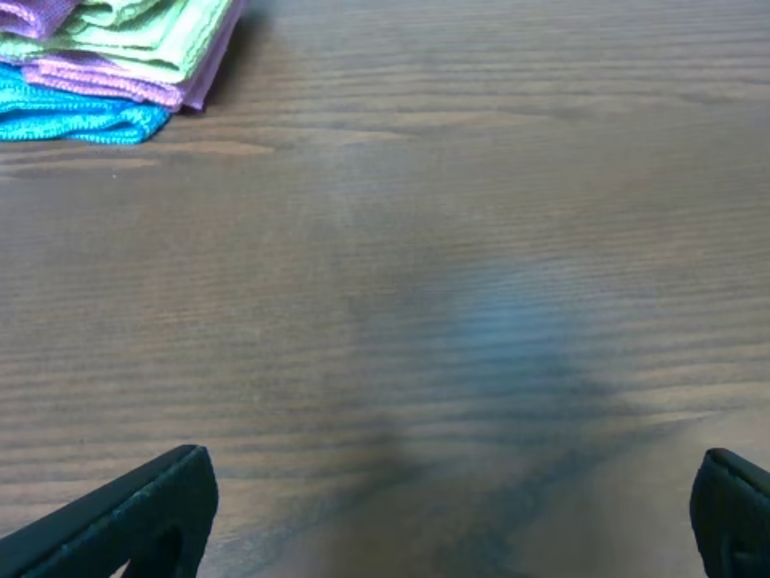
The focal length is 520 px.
### Which vertical edge of the picture, right or left, is nearest to the purple cloth seen at (x=81, y=73)?
Left.

### In the picture, is moving to the green cloth seen at (x=154, y=45) from the centre a move away from or towards the right edge?
Away from.

### Starting at the middle of the photo, does the path to the green cloth seen at (x=154, y=45) head away from or towards the left border?
Towards.

